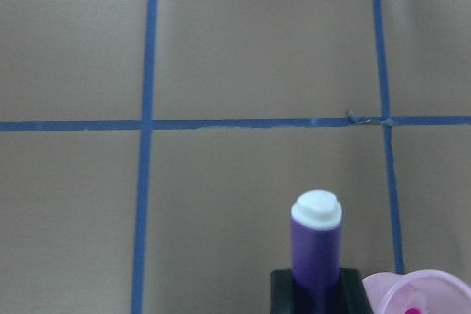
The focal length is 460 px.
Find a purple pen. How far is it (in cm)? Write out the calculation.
Pixel: (317, 211)
Edge pixels: (294, 279), (338, 279)
Size in the image = 338 − 294 = 44 px
True size ≈ 1.4 cm
Depth = focal length × true size / size in the image = 460 × 1.4 / 44 = 14.6 cm
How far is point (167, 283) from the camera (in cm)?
40.8
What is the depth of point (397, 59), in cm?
49.1
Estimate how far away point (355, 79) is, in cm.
47.9
